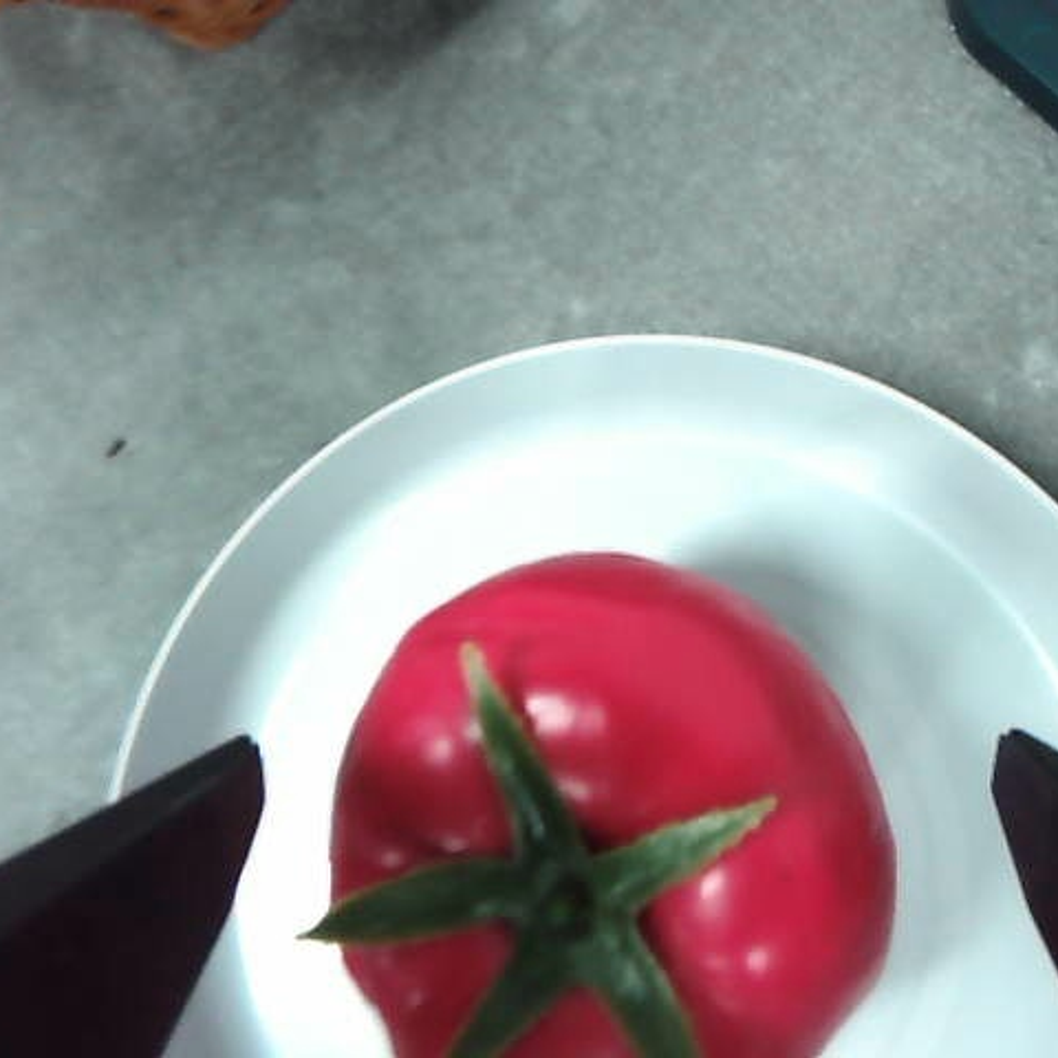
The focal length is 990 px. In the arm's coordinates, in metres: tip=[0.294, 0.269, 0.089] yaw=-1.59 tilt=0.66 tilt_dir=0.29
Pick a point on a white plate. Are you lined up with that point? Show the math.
White plate: pixel (951, 600)
Going straight down, the gripper lands at: (635, 764)
Offset right in the picture ≈ 0.043 m
Offset up in the picture ≈ 0.030 m
Picture right, in the arm's axes = (cos(yaw), sin(yaw)) = (cos(-1.59), sin(-1.59)) = (-0.019, -1.000)
Picture up, in the arm's axes = (-sin(yaw), cos(yaw)) = (1.000, -0.019)
Move = offset right × picture right + offset up × picture up = 0.043 × (-0.019, -1.000) + 0.030 × (1.000, -0.019) = (0.029, -0.044) m
New position = tip + move = (0.294, 0.269) + (0.029, -0.044) = (0.323, 0.225) m
Length of the move = √(0.029² + (-0.044)²) = 0.053 m
Lined up (within 0.02 m)? 0.053 ≥ 0.02, so no
